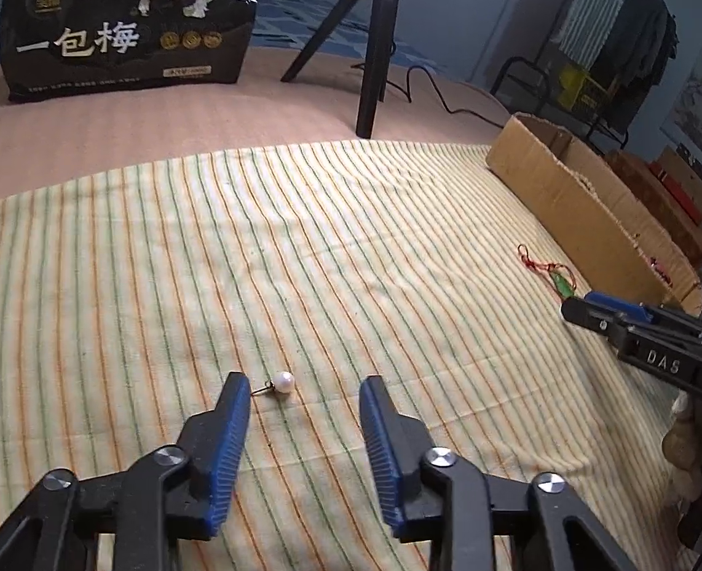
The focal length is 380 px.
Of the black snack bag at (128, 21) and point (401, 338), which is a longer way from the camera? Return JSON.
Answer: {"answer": "black snack bag at (128, 21)"}
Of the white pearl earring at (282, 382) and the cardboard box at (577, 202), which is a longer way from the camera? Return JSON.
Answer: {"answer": "cardboard box"}
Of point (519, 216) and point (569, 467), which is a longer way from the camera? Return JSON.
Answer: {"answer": "point (519, 216)"}
